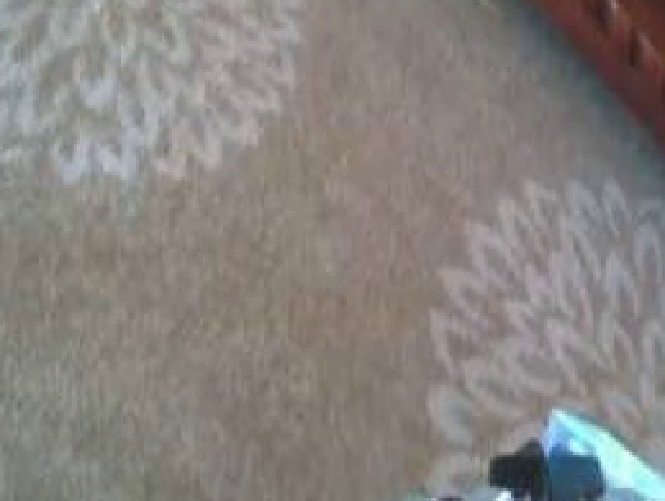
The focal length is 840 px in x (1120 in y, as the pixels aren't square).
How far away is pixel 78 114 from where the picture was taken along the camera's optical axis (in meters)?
0.643

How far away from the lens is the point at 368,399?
2.055 ft

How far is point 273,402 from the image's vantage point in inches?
23.75

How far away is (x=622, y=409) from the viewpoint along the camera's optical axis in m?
0.697

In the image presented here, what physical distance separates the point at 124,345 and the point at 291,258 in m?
0.130

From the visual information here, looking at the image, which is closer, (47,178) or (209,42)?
(47,178)

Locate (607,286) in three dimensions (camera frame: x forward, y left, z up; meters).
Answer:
(0.751, -0.255, -0.026)

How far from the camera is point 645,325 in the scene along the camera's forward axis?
74.6 cm

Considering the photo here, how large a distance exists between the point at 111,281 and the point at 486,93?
1.241 ft

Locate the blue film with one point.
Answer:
(612, 463)

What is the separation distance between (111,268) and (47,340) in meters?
0.055

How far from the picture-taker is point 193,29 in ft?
2.334

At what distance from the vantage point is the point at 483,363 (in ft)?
2.209

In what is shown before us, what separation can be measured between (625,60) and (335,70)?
26.1 centimetres

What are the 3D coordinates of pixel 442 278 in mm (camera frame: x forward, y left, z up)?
(693, -93, -17)

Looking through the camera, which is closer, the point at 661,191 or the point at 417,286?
the point at 417,286

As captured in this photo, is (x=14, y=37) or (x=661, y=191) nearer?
(x=14, y=37)

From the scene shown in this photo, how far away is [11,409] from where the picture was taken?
1.797ft
